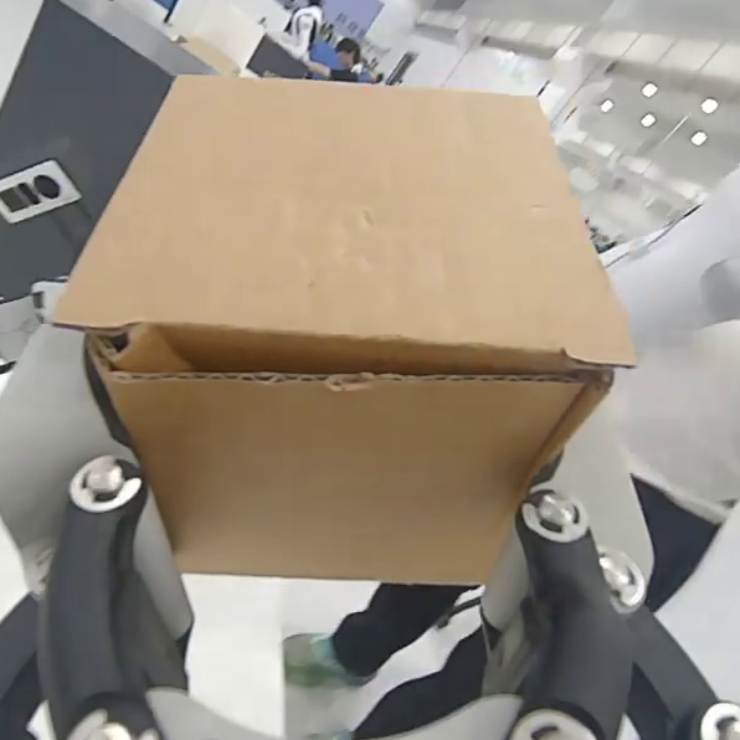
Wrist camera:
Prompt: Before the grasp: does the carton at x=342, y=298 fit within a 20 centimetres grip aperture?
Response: Yes.

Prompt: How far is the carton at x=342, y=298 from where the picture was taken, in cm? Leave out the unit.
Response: 9.1

